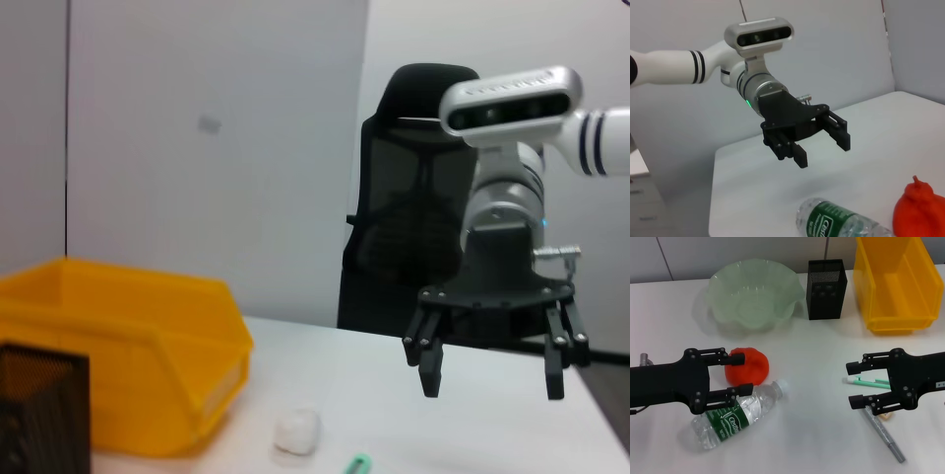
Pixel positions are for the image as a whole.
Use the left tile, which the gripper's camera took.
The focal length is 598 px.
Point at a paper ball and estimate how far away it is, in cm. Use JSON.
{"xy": [298, 431], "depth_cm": 50.8}
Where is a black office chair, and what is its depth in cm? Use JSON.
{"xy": [412, 198], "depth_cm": 216.0}
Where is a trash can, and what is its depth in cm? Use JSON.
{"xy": [129, 346], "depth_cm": 46.8}
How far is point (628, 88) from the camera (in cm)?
232.8
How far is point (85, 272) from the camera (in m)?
0.611
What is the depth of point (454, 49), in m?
2.335
